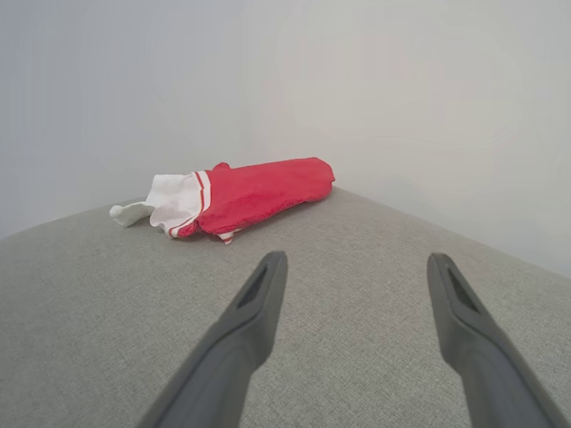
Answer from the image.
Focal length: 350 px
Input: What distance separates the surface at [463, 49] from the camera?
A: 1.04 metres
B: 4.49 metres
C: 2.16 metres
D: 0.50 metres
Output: D
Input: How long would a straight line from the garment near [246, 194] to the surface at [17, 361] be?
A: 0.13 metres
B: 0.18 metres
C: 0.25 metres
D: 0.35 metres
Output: C
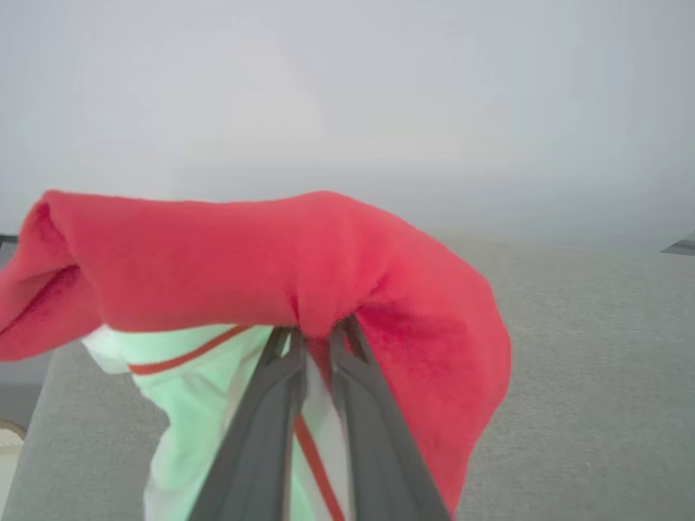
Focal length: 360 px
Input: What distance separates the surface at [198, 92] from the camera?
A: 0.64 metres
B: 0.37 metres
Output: B
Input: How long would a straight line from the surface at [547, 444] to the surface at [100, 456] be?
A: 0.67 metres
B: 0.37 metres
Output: B
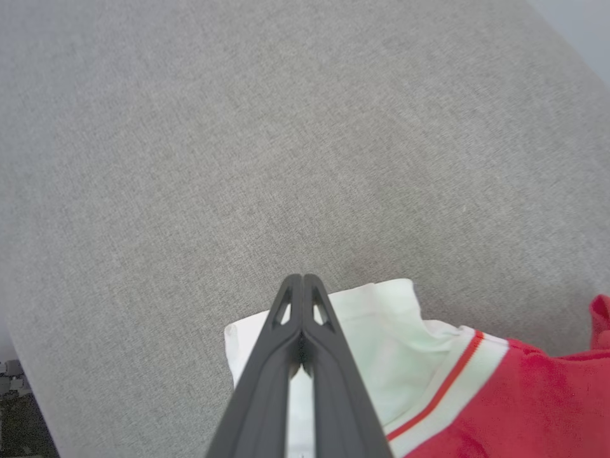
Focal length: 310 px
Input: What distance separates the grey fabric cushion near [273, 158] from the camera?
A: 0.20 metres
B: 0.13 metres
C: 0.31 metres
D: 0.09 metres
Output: A
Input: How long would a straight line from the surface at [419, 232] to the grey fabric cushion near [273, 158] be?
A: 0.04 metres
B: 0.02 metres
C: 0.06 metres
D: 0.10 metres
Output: D
